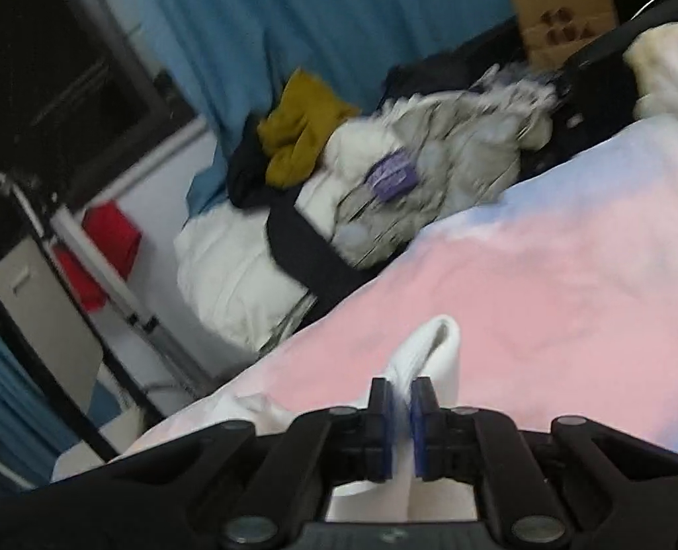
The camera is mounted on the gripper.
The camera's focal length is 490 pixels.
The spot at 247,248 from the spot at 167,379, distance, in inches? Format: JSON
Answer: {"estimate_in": 35.5}
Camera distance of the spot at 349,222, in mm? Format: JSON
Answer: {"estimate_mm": 1020}
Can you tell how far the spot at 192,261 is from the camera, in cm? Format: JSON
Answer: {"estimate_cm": 116.9}
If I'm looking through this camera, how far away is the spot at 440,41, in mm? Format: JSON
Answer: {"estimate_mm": 1458}
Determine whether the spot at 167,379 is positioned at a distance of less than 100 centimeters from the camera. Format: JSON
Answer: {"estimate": false}
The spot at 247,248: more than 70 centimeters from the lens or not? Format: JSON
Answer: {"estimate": true}
